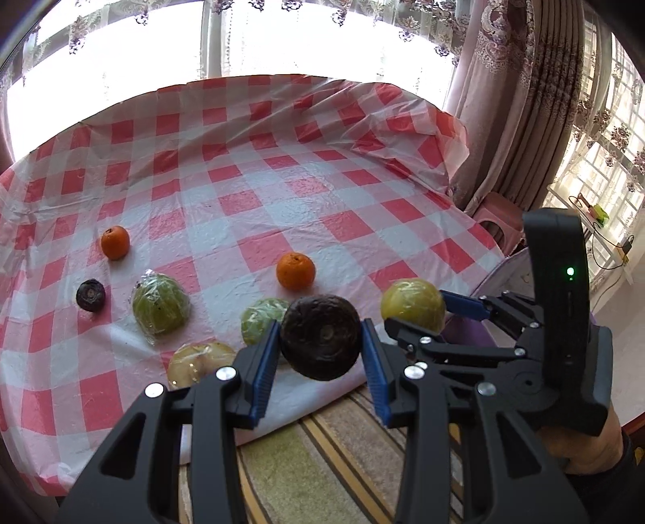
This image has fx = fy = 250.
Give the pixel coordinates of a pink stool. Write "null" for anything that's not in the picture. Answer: x=500, y=222
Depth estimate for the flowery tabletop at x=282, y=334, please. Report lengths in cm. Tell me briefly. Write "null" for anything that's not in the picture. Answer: null
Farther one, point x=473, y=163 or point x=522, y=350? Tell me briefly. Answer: point x=473, y=163
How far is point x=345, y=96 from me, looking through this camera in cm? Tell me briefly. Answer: It's 48.1 centimeters away.
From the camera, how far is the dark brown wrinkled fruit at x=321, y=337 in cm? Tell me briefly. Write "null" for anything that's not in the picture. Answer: 10.6 centimeters.
